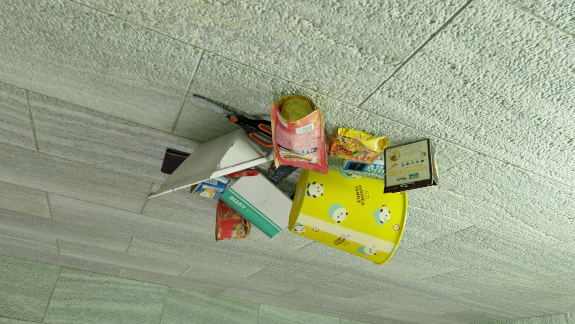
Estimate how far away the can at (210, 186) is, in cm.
121.9
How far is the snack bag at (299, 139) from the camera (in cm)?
90.1
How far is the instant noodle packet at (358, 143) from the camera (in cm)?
96.6
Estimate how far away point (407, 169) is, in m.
0.921
